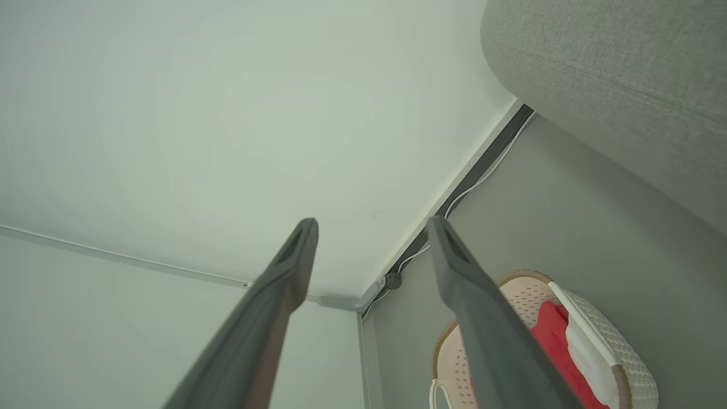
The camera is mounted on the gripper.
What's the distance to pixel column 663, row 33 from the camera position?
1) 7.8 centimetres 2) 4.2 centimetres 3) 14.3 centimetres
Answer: 3)
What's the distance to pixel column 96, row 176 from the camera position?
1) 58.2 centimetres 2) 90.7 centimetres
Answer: 1)
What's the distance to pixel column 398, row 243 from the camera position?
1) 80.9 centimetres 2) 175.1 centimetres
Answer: 1)
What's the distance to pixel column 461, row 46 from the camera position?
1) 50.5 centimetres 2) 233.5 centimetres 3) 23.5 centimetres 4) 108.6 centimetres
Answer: 1)
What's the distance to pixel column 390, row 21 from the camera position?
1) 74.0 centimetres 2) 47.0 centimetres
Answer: 2)
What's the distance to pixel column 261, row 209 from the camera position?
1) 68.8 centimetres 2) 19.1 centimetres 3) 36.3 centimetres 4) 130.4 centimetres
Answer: 1)
